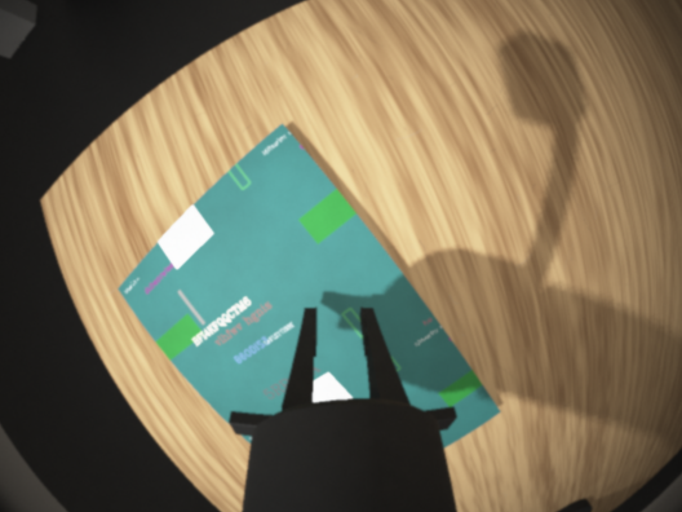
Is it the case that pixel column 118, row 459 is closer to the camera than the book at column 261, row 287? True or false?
False.

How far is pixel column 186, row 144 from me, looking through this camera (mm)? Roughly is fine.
About 168 mm.

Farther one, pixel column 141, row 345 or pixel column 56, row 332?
Pixel column 56, row 332 is further.

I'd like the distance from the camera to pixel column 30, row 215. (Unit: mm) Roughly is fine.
Around 921 mm.

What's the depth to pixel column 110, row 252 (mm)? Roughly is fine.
Somewhere near 184 mm.

